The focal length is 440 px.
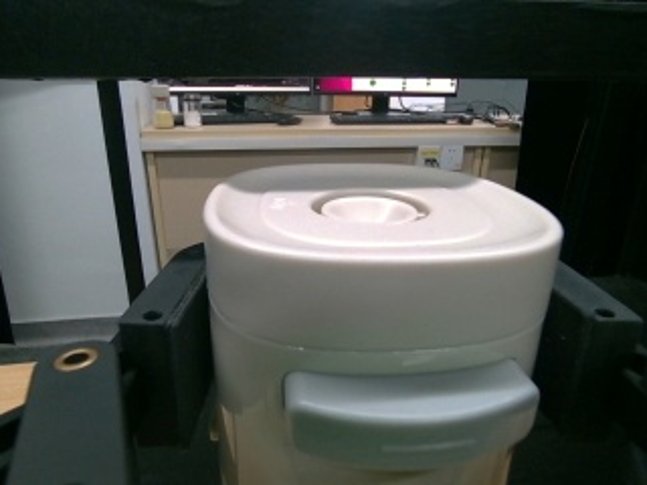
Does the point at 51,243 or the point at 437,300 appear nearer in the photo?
the point at 437,300

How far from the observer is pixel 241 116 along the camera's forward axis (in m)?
1.701

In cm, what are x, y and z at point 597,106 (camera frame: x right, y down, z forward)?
(79.3, -39.6, 128.6)

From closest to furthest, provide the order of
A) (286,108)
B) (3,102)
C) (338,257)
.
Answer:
(338,257)
(3,102)
(286,108)

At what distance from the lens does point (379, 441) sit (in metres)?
0.058

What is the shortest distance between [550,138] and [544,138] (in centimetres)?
1.7

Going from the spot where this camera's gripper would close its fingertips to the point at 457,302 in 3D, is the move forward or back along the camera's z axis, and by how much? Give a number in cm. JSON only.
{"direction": "back", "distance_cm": 5.2}

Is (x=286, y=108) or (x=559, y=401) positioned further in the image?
(x=286, y=108)

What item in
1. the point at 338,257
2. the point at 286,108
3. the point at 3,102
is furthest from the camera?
the point at 286,108

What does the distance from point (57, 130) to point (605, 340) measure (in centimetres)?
160.2

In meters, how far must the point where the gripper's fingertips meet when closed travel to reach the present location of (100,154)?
1.511

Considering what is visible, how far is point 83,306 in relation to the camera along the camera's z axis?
1546 mm

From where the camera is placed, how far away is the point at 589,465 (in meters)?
0.181

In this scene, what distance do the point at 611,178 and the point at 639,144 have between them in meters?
0.122

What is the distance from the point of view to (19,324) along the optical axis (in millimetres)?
1497

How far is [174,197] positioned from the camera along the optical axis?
59.91 inches

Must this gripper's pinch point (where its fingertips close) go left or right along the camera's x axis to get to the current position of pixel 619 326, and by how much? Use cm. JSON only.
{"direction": "right", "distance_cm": 4.1}

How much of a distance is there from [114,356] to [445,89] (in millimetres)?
2068

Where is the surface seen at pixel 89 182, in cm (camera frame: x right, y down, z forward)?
(-77.1, -19.7, 142.2)

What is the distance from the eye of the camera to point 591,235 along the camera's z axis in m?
1.421

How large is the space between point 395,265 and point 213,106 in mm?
1887

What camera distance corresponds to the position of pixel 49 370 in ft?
0.207

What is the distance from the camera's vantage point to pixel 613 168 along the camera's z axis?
52.79 inches

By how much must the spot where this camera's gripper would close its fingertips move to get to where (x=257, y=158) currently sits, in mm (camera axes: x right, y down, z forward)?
(-237, -301, 1417)

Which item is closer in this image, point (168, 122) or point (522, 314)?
point (522, 314)

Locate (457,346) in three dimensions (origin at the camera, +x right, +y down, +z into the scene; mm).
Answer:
(19, 15, 64)
